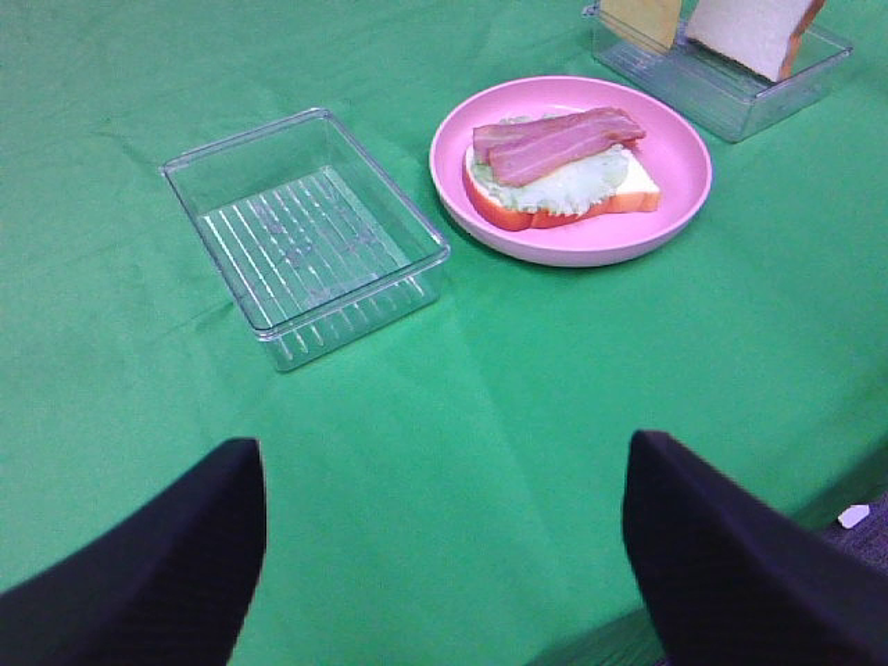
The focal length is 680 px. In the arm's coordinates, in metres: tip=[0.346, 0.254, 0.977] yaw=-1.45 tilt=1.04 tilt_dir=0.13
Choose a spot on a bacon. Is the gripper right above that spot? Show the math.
Bacon: at (522, 151)
Where the gripper would land: below the picture
Gap right in the picture ≈ 0.063 m
Gap up in the picture ≈ 0.363 m
Picture right, in the arm's axes = (cos(yaw), sin(yaw)) = (cos(-1.45), sin(-1.45)) = (0.121, -0.993)
Picture up, in the arm's axes = (-sin(yaw), cos(yaw)) = (0.993, 0.121)
Move = gap right × picture right + gap up × picture up = 0.063 × (0.121, -0.993) + 0.363 × (0.993, 0.121) = (0.368, -0.019) m
New position = tip + move = (0.346, 0.254) + (0.368, -0.019) = (0.714, 0.235) m
Distance to move = √(0.368² + (-0.019)²) = 0.368 m
Lined up (within 0.02 m)? 0.368 ≥ 0.02, so no
